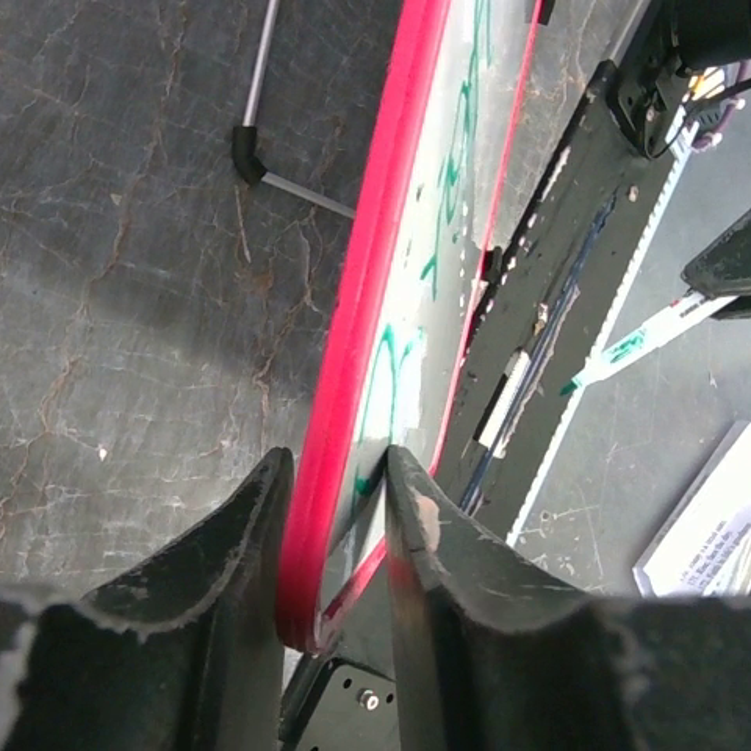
camera-to-marker at <692, 309> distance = 22 cm
L/R of the marker at <692, 309> w.r.t. gripper = Right
